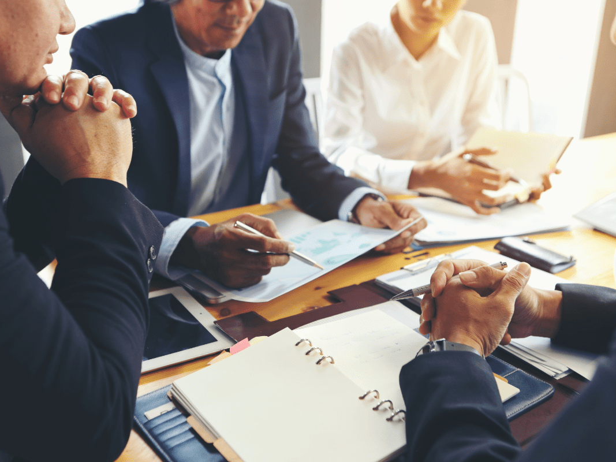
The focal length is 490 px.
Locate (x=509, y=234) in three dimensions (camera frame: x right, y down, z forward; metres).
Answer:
(0.51, 0.01, 1.24)

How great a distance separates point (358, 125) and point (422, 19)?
17.6 inches

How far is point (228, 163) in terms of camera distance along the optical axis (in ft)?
5.15

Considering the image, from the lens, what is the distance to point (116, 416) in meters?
0.49

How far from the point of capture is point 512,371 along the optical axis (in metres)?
0.70

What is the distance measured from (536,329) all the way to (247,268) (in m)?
0.51

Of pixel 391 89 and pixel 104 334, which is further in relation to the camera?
pixel 391 89

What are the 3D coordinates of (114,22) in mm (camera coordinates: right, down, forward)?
(-519, -557, 1288)

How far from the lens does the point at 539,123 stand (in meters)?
4.81

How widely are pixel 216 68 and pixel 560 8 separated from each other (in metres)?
3.92

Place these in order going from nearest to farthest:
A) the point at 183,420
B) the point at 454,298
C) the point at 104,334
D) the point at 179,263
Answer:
the point at 104,334
the point at 183,420
the point at 454,298
the point at 179,263

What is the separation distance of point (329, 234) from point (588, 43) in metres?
4.21

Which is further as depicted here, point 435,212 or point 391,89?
point 391,89

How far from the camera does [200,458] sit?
0.54 m

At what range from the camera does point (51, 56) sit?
675 mm

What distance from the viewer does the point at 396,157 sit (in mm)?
2096

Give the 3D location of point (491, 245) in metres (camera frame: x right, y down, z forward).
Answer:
(0.45, 0.03, 1.20)

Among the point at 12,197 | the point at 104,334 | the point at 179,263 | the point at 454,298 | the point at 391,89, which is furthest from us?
the point at 391,89

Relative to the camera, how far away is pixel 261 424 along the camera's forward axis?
1.86ft

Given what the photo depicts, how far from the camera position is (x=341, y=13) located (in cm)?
311

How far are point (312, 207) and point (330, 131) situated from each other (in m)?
0.65

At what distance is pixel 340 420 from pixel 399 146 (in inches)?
65.8

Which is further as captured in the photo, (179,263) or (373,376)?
(179,263)
